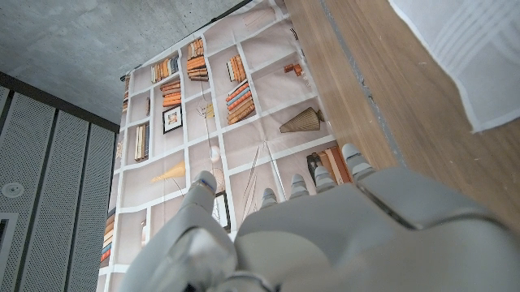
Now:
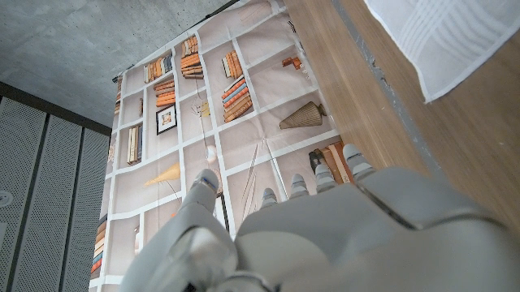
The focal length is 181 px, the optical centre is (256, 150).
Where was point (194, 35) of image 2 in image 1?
[200, 37]
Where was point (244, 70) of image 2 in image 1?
[248, 75]
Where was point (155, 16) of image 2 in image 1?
[163, 18]
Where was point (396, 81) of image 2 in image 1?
[380, 100]
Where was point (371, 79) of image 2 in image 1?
[361, 95]
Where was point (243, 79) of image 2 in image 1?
[246, 83]
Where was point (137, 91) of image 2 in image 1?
[144, 90]
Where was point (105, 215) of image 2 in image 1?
[113, 208]
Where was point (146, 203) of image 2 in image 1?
[153, 199]
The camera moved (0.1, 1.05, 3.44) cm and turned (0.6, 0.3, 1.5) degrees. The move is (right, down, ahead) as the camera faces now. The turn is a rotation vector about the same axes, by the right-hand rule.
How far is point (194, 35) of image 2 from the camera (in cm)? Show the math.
In image 1: (200, 37)
Lens distortion: small, but non-square pixels can throw off triangulation
Depth ≈ 85.4 cm
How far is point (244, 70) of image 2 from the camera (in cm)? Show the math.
In image 1: (248, 75)
Lens distortion: small, but non-square pixels can throw off triangulation
Depth ≈ 66.9 cm
